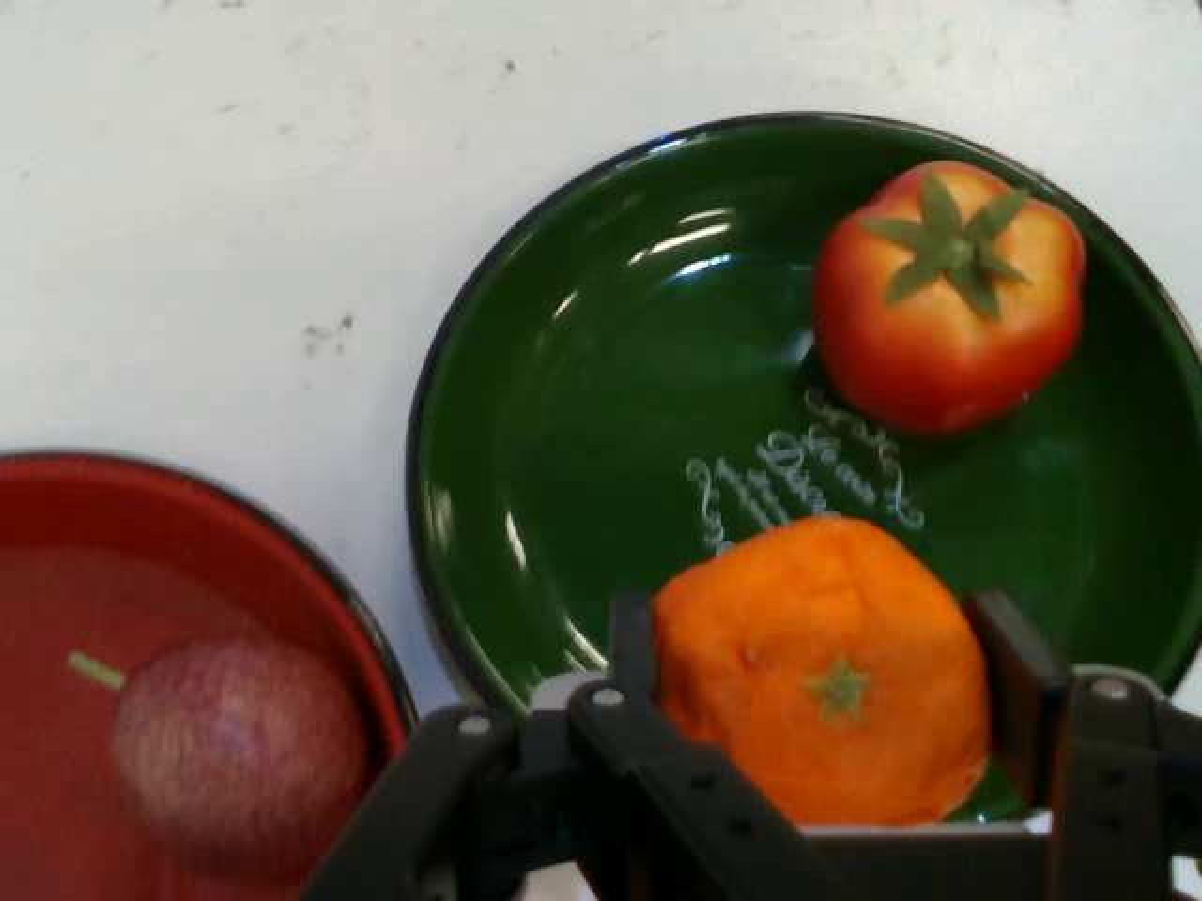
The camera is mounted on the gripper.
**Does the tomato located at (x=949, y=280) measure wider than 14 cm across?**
No.

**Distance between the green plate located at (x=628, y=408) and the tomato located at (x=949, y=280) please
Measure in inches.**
4.2 in.

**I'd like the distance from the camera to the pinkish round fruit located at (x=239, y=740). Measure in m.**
0.275 m.

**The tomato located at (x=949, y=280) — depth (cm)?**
29.7 cm.

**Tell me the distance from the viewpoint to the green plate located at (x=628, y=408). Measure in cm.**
35.8 cm.

